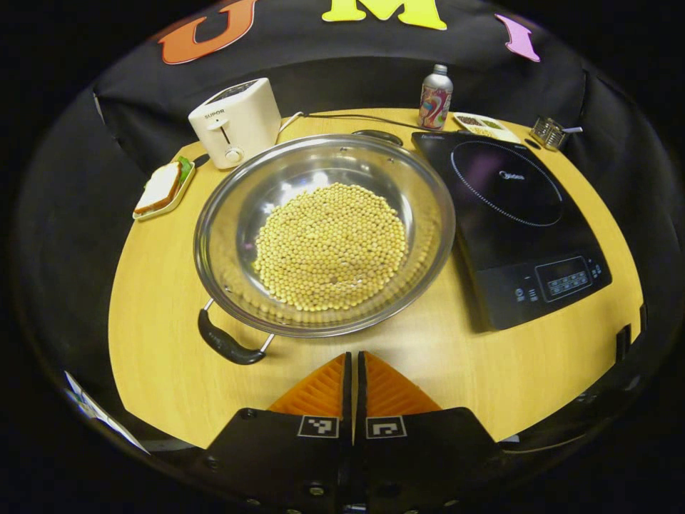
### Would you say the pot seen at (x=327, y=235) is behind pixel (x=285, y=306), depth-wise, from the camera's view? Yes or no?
yes

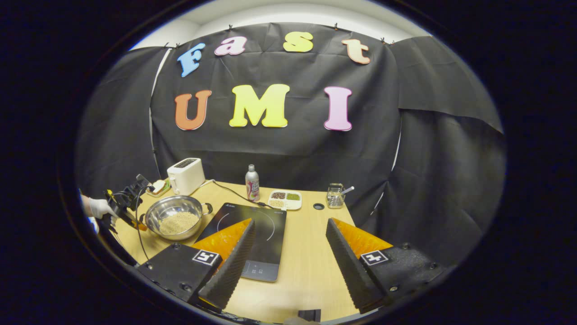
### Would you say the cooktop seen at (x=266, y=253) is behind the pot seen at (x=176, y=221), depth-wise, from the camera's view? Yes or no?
no

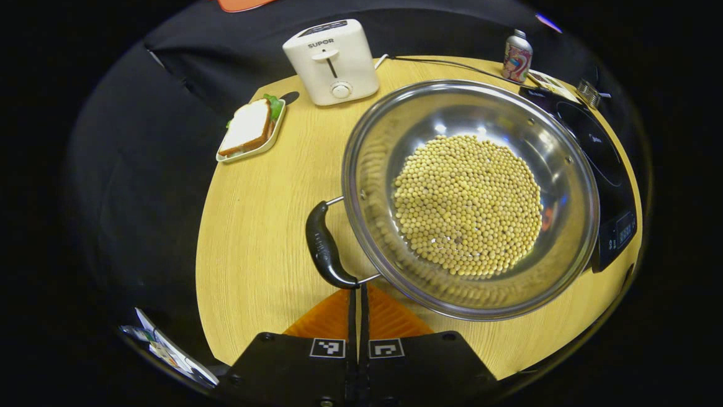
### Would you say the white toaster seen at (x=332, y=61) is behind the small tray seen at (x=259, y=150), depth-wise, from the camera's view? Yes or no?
no

